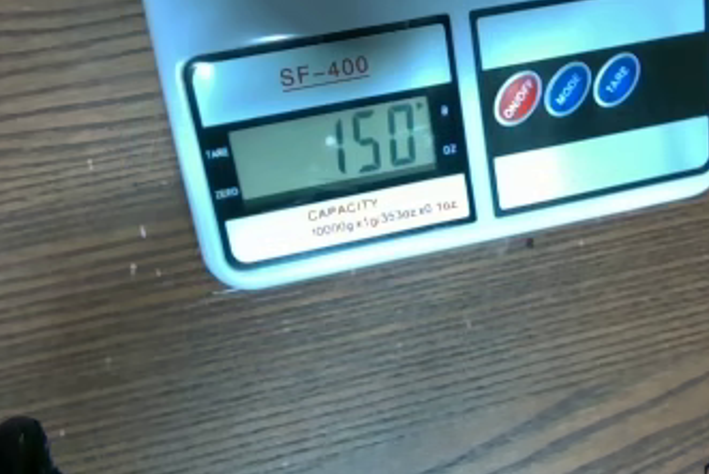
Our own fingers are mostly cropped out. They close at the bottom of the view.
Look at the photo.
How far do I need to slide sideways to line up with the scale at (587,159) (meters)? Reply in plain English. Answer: Should be 0.054 meters to the right.
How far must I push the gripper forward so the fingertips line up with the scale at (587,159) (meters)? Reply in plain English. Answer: 0.113 meters along the approach axis.
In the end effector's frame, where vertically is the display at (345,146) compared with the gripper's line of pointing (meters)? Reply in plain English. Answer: You need 0.007 meters up.
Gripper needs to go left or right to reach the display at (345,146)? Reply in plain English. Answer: The display at (345,146)? left.
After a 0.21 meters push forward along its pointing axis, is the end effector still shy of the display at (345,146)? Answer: no
